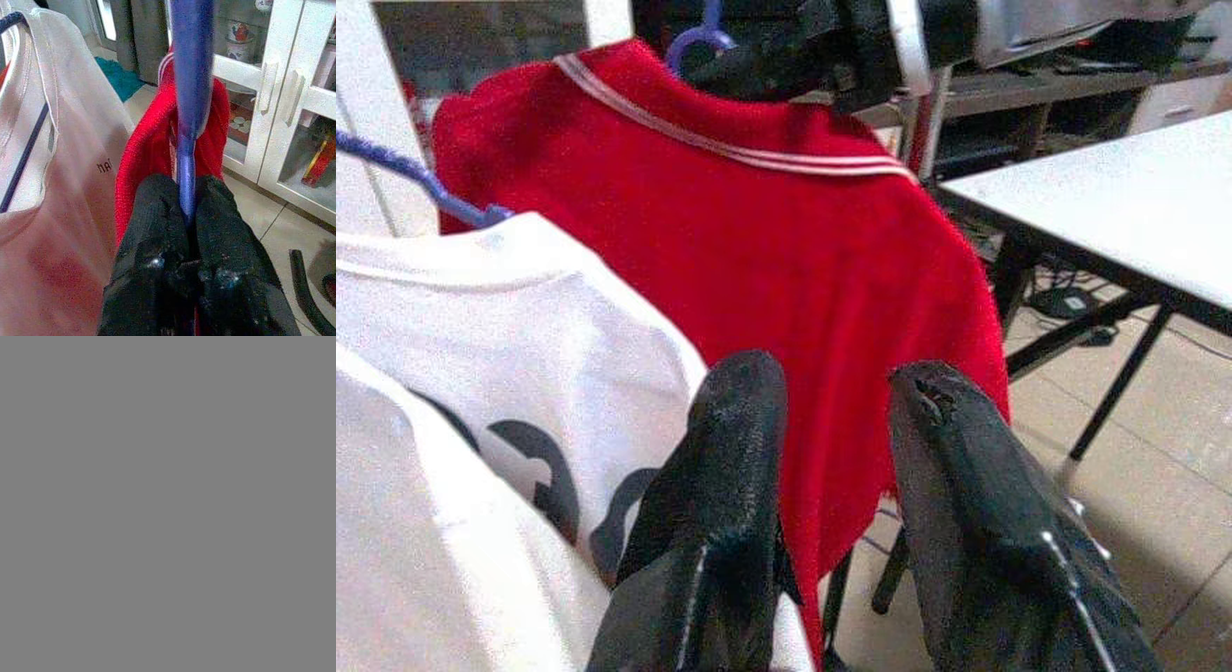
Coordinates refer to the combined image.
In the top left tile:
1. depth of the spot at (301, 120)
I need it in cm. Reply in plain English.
Measured from the camera, the spot at (301, 120) is 73.6 centimetres away.
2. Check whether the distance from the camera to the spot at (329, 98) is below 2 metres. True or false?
True
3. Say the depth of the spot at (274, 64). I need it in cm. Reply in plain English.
The spot at (274, 64) sits 65.7 centimetres from the camera.
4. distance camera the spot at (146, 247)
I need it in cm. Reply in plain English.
Looking through the camera, the spot at (146, 247) is about 6.1 centimetres away.
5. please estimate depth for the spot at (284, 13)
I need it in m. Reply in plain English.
In camera coordinates, the spot at (284, 13) has a depth of 0.577 metres.
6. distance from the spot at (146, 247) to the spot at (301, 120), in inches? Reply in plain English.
In the real scene, the spot at (146, 247) and the spot at (301, 120) are separated by 30.4 inches, point to point.
